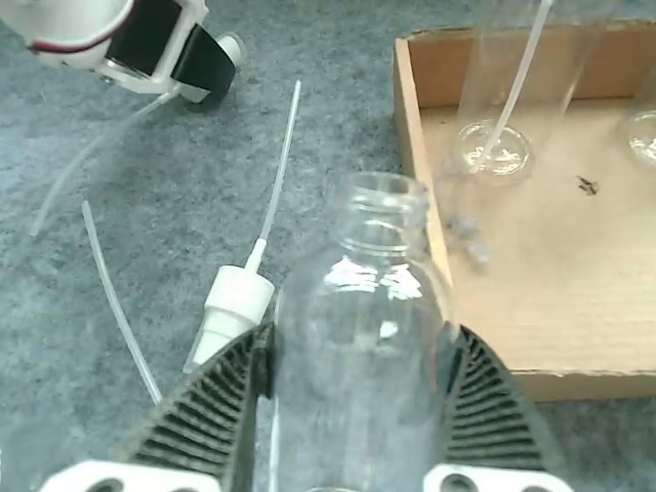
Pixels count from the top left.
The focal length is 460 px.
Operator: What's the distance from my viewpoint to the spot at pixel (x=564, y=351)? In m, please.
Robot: 0.173 m.
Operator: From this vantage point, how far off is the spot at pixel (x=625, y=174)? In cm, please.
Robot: 21.4 cm.
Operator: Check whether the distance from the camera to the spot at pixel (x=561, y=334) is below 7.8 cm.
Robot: No.
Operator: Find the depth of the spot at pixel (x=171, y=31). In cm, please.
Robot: 17.4 cm.
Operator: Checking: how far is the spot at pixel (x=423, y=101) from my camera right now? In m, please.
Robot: 0.236 m.
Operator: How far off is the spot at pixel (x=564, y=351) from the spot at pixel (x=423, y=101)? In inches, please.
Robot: 5.3 in.
